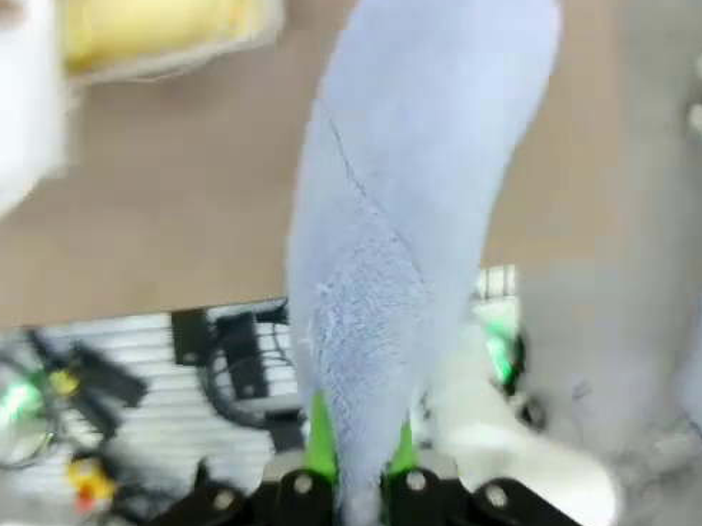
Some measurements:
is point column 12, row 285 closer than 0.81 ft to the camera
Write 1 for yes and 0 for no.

0

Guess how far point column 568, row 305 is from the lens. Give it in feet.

5.6

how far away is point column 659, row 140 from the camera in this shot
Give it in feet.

4.9

